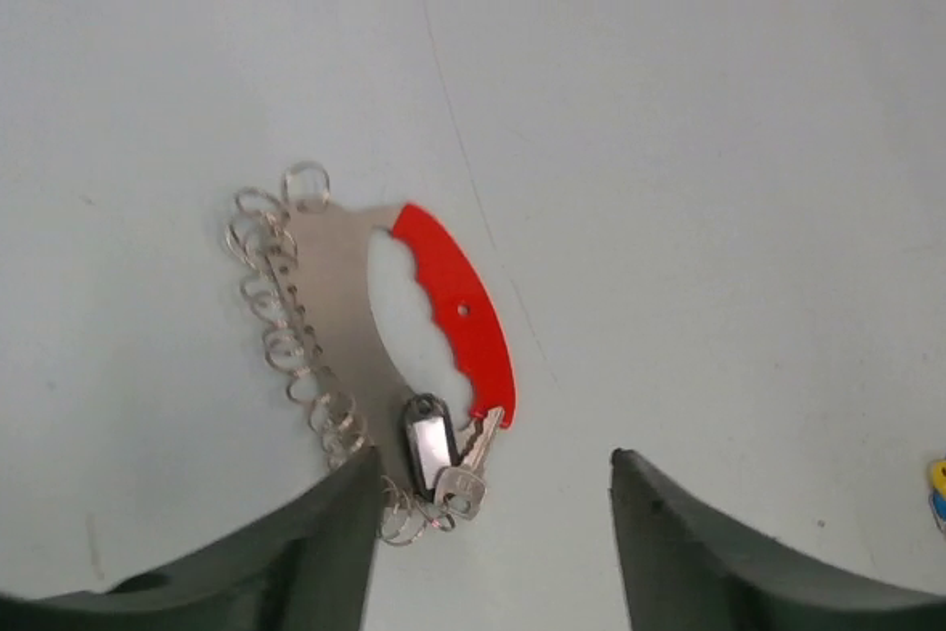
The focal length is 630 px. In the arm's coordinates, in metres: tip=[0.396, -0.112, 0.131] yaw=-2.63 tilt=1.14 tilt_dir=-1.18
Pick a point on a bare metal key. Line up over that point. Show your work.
Bare metal key: at (458, 485)
Spot straight below the gripper: (419, 501)
Offset right in the image ≈ 0.018 m
Offset up in the image ≈ 0.007 m
Image right, in the arm's axes = (cos(yaw), sin(yaw)) = (cos(-2.63), sin(-2.63)) = (-0.872, -0.490)
Image up, in the arm's axes = (-sin(yaw), cos(yaw)) = (0.490, -0.872)
Move = offset right * image right + offset up * image up = 0.018 * (-0.872, -0.490) + 0.007 * (0.490, -0.872) = (-0.012, -0.015) m
New position = tip + move = (0.396, -0.112) + (-0.012, -0.015) = (0.384, -0.127) m
Length of the move = sqrt((-0.012)^2 + (-0.015)^2) = 0.019 m
Lined up before the move (within 0.02 m)? 0.019 < 0.02, so yes
